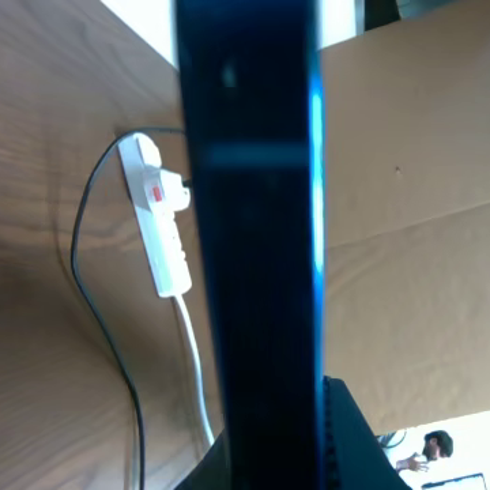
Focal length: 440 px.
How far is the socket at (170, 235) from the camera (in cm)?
54.5
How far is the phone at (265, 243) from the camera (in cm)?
5.0
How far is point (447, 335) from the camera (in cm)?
89.2
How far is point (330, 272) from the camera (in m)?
0.934
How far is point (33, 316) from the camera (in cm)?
33.7
